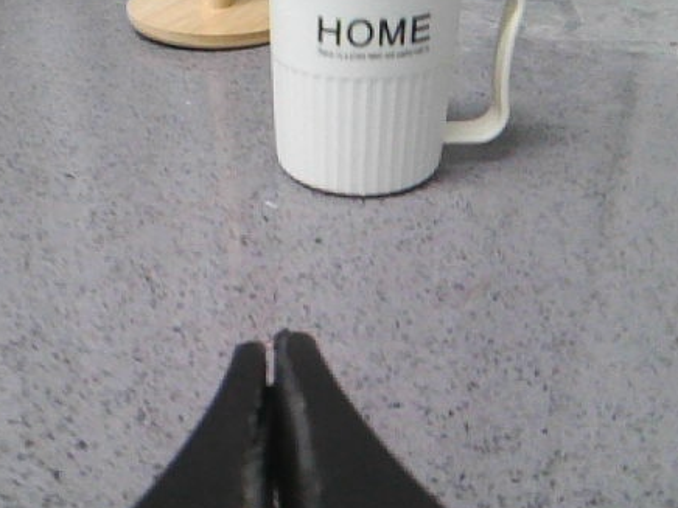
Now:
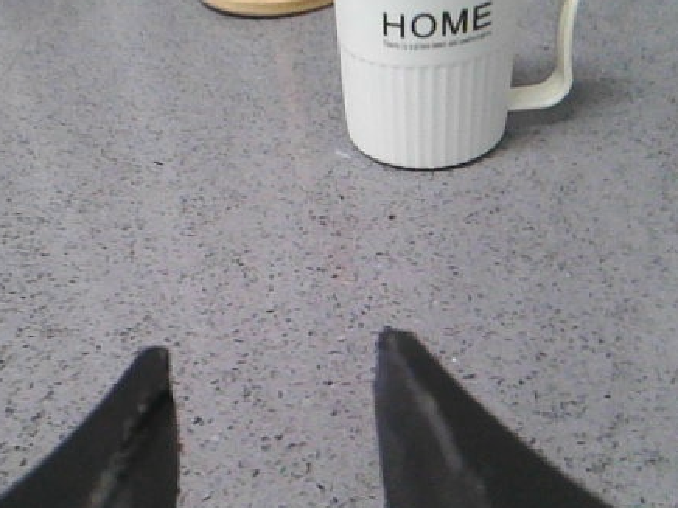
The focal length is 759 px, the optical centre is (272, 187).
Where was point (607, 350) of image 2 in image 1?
[543, 383]
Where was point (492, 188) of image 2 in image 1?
[425, 218]
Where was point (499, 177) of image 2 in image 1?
[433, 208]
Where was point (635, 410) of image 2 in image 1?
[574, 447]
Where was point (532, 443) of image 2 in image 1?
[461, 478]
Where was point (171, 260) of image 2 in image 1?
[71, 272]
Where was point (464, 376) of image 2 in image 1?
[386, 403]
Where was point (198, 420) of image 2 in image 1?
[81, 444]
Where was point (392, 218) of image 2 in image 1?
[318, 241]
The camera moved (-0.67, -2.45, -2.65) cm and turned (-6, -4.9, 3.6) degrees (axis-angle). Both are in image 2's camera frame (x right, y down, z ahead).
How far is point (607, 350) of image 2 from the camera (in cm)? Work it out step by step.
Same point in image 1: (543, 383)
Lens distortion: small
Corrected for the turn = (543, 383) rotated by (6, 4.9, -3.6) degrees = (622, 286)
Disparity in y = 286 - 350 = -64 px
Pixels from centre = 286 - 187 = 99 px
Depth = (focal length × move down - pixels from centre × move ahead) / disparity = (759 × (-2.45) - 99 × (-2.65)) / (-64) = (-1859.55 - (-262.35)) / (-64) = -1597.2 / (-64) = 25.0 cm
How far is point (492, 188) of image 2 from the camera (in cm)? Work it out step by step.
Same point in image 1: (425, 218)
Lens distortion: small
Corrected for the turn = (425, 218) rotated by (6, 4.9, -3.6) degrees = (493, 126)
Disparity in y = 126 - 188 = -62 px
Pixels from centre = 126 - 187 = -61 px
Depth = (focal length × move down - pixels from centre × move ahead) / disparity = (759 × (-2.45) - (-61) × (-2.65)) / (-62) = (-1859.55 - 161.65) / (-62) = -2021.2 / (-62) = 32.6 cm
